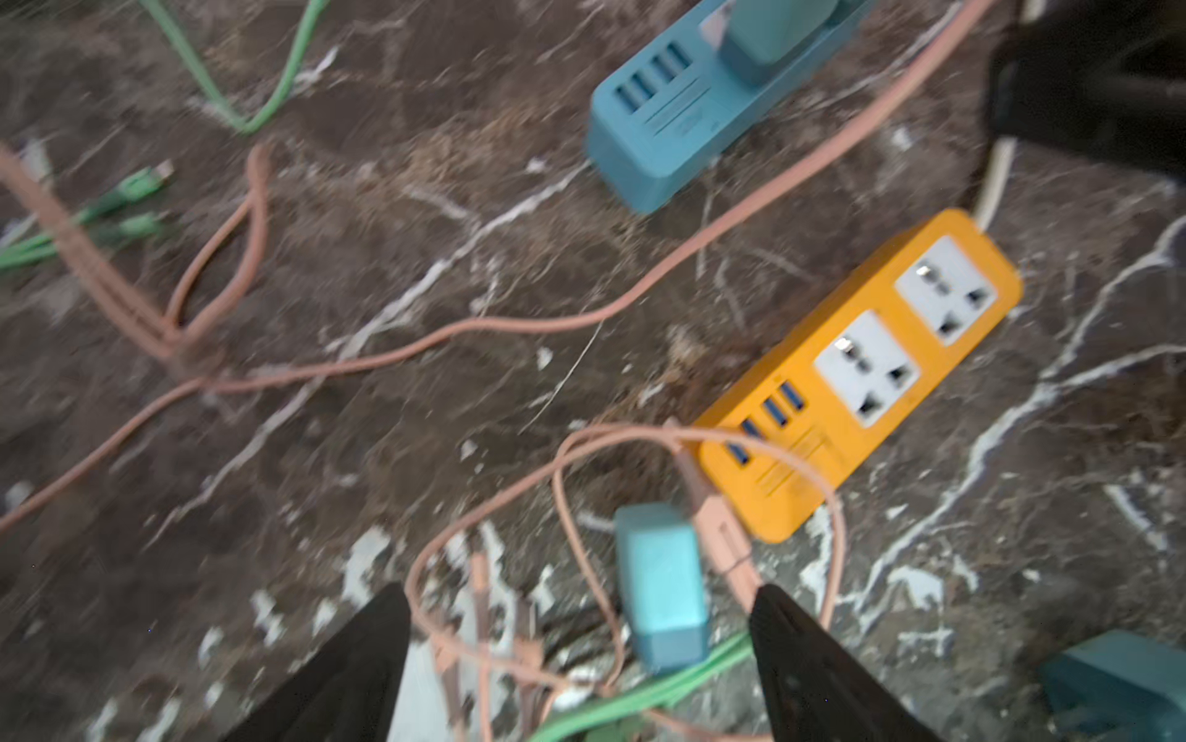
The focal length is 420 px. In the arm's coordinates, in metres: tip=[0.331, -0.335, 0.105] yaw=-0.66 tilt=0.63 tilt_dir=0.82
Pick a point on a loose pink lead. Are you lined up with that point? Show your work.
Loose pink lead: pixel (557, 490)
Where the gripper would land, going straight down: (566, 523)
Gap right in the image ≈ -0.005 m
Gap up in the image ≈ 0.014 m
Image right, in the arm's axes = (cos(yaw), sin(yaw)) = (cos(-0.66), sin(-0.66)) = (0.790, -0.613)
Image up, in the arm's axes = (-sin(yaw), cos(yaw)) = (0.613, 0.790)
Move = gap right × image right + gap up × image up = -0.005 × (0.790, -0.613) + 0.014 × (0.613, 0.790) = (0.005, 0.014) m
New position = tip + move = (0.331, -0.335) + (0.005, 0.014) = (0.336, -0.321) m
Distance to move = √(0.005² + 0.014²) = 0.015 m
Lined up (within 0.02 m)? 0.015 < 0.02, so yes
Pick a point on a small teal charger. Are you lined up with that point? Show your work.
Small teal charger: pixel (662, 585)
Where the gripper would land, going straight down: (566, 523)
Gap right in the image ≈ 0.032 m
Gap up in the image ≈ -0.014 m
Image right, in the arm's axes = (cos(yaw), sin(yaw)) = (cos(-0.66), sin(-0.66)) = (0.790, -0.613)
Image up, in the arm's axes = (-sin(yaw), cos(yaw)) = (0.613, 0.790)
Move = gap right × image right + gap up × image up = 0.032 × (0.790, -0.613) + (-0.014) × (0.613, 0.790) = (0.017, -0.031) m
New position = tip + move = (0.331, -0.335) + (0.017, -0.031) = (0.348, -0.366) m
Distance to move = √(0.017² + (-0.031)²) = 0.035 m
Lined up (within 0.02 m)? 0.035 ≥ 0.02, so no
